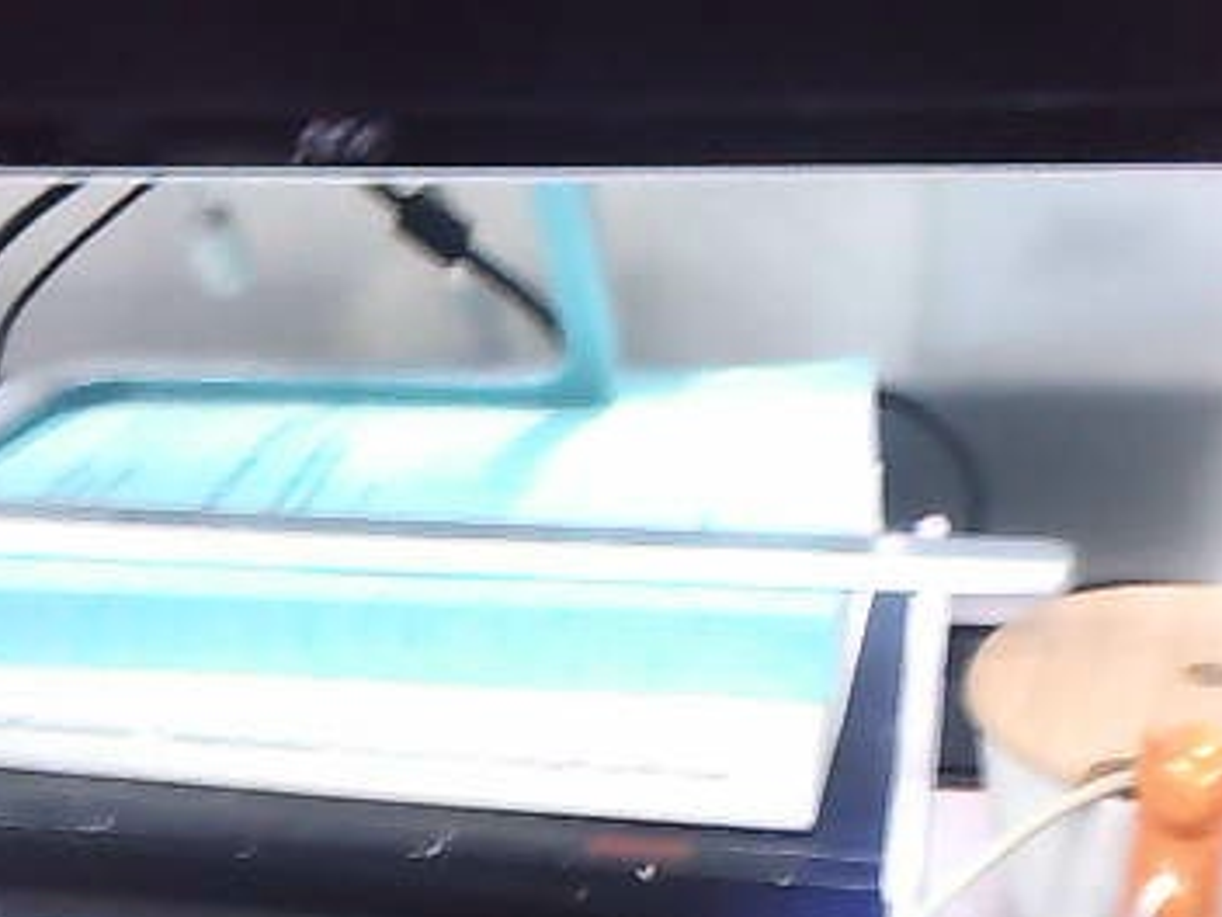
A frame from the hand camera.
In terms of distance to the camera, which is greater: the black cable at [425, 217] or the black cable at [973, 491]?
The black cable at [973, 491]

